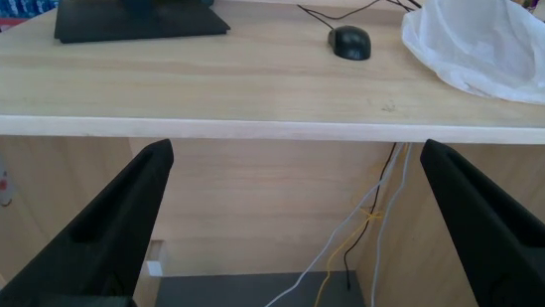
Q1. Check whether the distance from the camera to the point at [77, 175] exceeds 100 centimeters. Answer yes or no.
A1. No

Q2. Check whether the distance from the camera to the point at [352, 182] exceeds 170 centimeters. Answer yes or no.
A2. No

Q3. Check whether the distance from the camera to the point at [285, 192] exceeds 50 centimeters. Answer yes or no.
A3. Yes

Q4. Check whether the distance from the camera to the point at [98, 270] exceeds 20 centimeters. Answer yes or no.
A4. No

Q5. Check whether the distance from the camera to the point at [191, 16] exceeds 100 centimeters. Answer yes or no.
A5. No

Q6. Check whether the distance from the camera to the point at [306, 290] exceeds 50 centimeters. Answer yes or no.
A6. Yes

